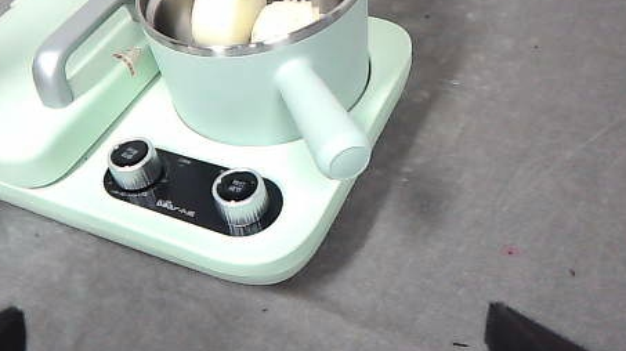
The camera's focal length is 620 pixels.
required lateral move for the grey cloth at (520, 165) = right
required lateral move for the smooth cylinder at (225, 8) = left
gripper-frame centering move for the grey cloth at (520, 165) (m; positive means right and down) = 0.191, 0.083
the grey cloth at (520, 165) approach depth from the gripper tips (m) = 0.317
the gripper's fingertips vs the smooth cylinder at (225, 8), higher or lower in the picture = lower
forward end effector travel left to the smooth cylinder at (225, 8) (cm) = 34.8
